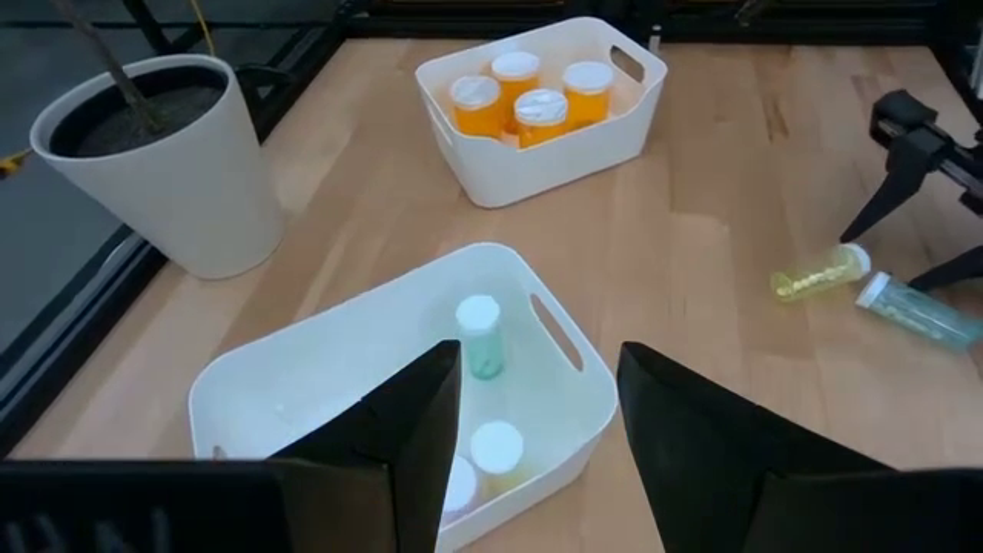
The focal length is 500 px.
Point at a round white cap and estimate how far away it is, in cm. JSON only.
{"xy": [496, 444], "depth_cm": 24.6}
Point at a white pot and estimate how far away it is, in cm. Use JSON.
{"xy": [186, 189], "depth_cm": 34.2}
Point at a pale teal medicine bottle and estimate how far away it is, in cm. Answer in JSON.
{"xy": [479, 312], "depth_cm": 29.9}
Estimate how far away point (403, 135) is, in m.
0.534
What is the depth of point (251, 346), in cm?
27.7
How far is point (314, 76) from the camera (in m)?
0.631
